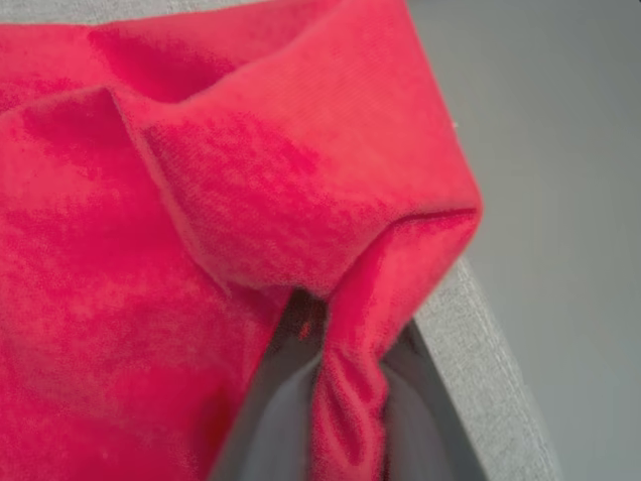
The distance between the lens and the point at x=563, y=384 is 61.5 cm.
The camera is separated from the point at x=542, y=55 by 76.8 cm.
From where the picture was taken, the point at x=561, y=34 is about 78.2 cm away.
